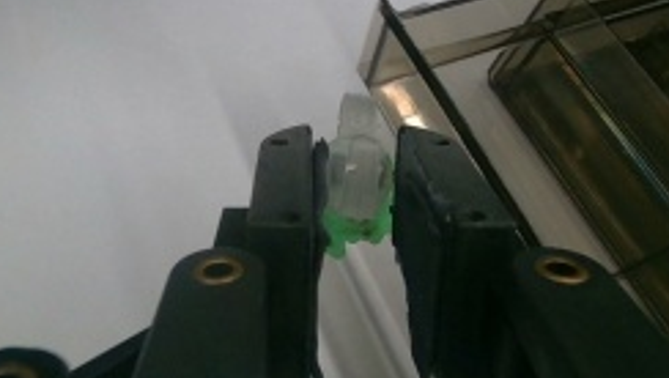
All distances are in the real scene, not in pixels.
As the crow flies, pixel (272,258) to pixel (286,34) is 6.0 in.
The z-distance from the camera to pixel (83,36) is 7.5 in.
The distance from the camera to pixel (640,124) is 6.7 in.
